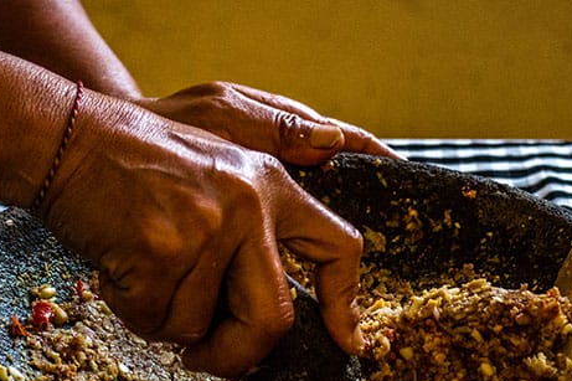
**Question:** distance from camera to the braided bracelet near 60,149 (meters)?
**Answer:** Its depth is about 0.602m.

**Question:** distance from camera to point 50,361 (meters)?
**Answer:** Its depth is about 0.684m.

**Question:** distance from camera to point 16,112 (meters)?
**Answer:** Its depth is about 0.596m.

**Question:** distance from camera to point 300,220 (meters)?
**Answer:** Its depth is about 0.641m.

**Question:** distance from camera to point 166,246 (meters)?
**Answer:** Its depth is about 0.598m.

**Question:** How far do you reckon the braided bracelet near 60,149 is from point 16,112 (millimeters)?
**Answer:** Somewhere around 24mm.

